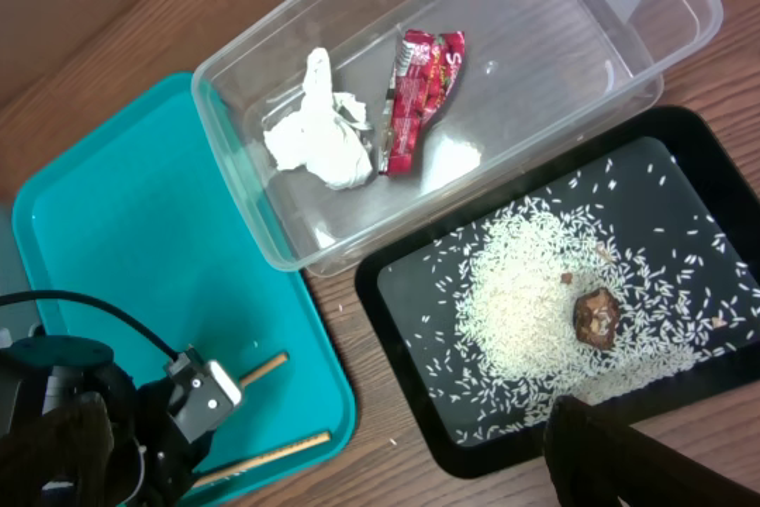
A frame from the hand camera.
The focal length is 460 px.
For alignment with the black tray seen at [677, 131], what lateral step should the arm take?
A) left 26 centimeters B) right 26 centimeters
B)

What vertical offset, in the gripper frame, lies between the red wrapper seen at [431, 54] and the gripper's approach axis?
A) up 6 centimeters B) down 6 centimeters
A)

how far away is the white tissue seen at [311, 140] from the camera in this shot
A) 85 centimeters B) 183 centimeters C) 39 centimeters
C)

How far ahead of the fingertips, along the gripper's axis, is the red wrapper?
A) 16 centimeters B) 34 centimeters C) 3 centimeters D) 7 centimeters
B)

How far ahead of the fingertips, along the gripper's axis, is the black tray?
A) 55 centimeters B) 27 centimeters
B)

For alignment with the red wrapper, is a left correction of the hand required?
A) Yes B) No
B)

